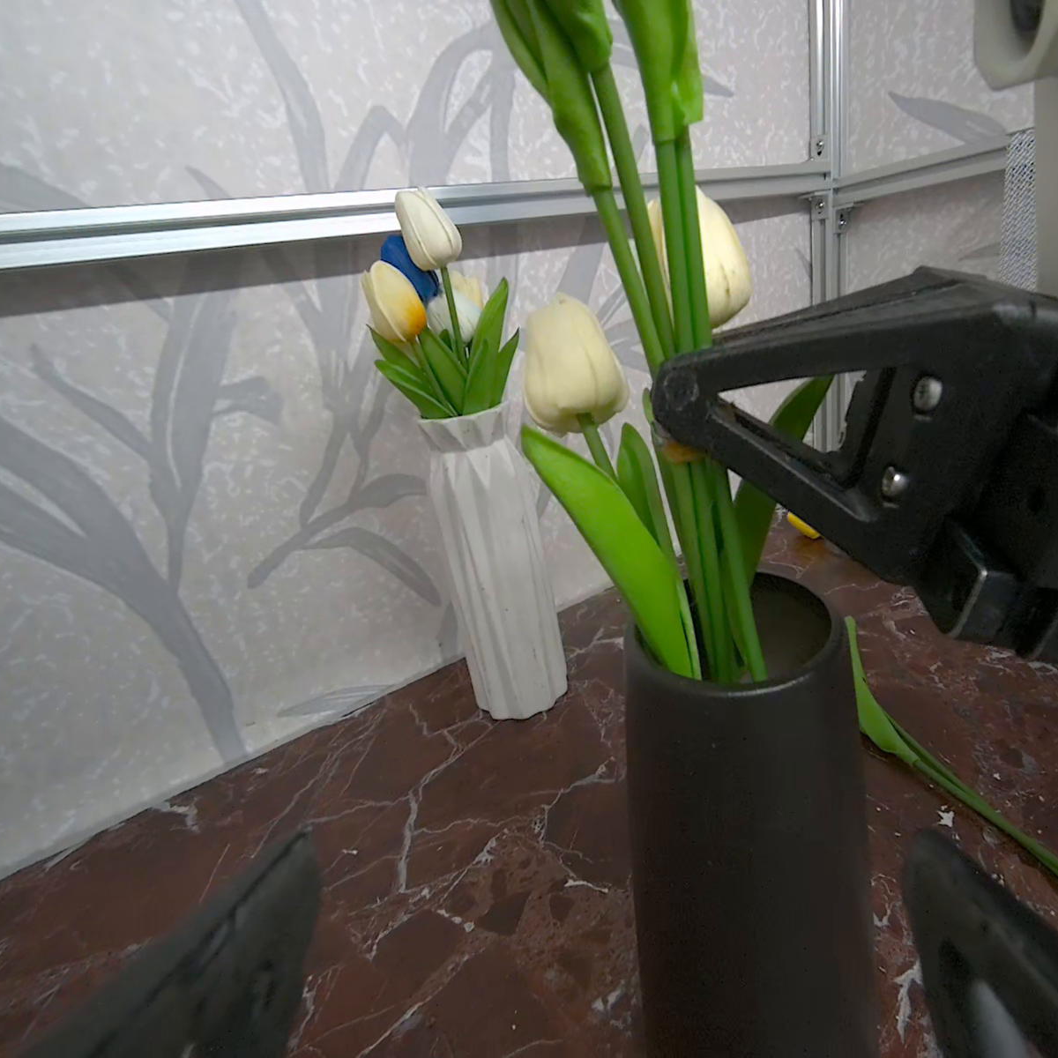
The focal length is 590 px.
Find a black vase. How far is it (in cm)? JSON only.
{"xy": [750, 875], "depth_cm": 17.2}
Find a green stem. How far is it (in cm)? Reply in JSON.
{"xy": [604, 192], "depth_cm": 14.1}
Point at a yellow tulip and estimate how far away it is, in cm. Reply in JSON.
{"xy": [392, 299], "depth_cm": 37.0}
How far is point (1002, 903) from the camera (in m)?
0.07
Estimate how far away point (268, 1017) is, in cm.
8.3
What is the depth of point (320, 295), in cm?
50.4
